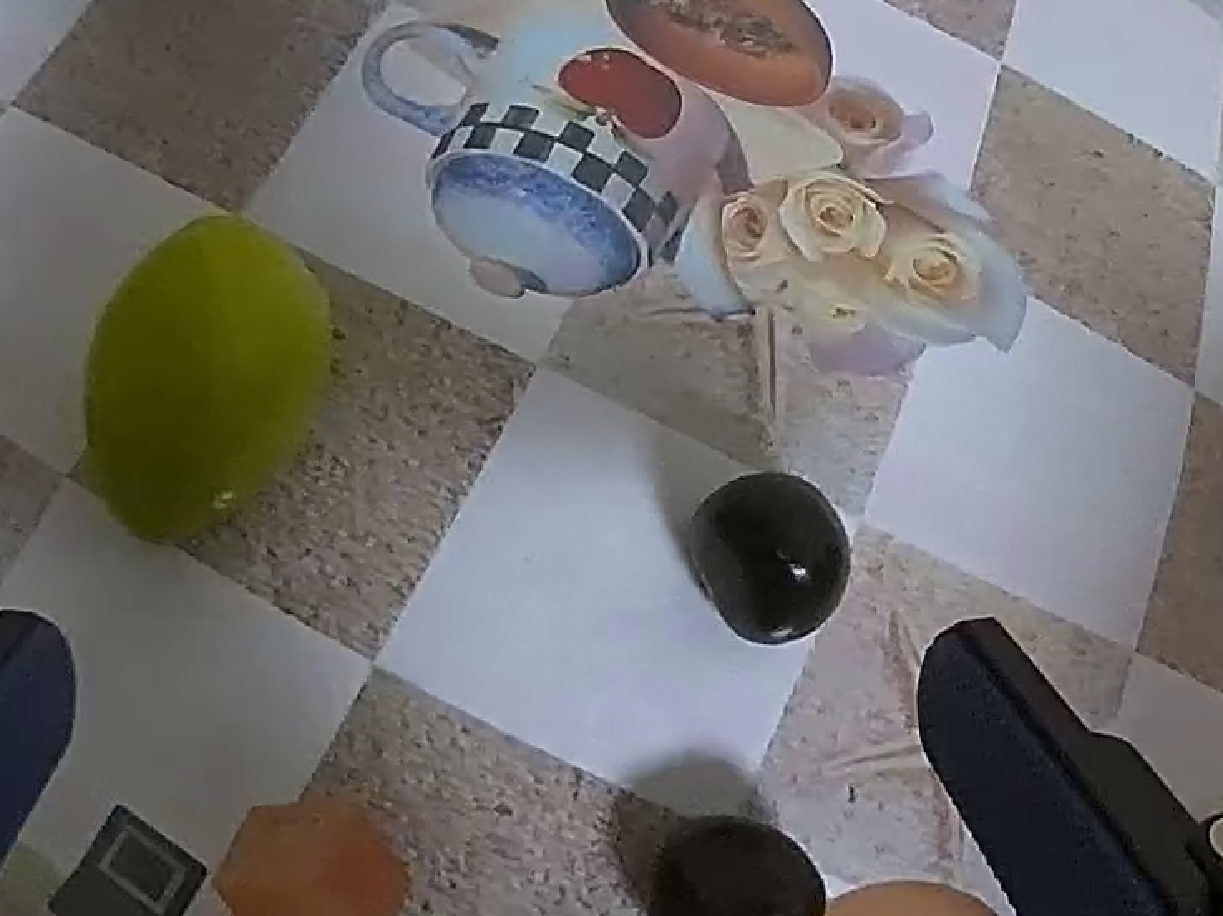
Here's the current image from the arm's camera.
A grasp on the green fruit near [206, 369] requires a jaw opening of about 5.0 cm.
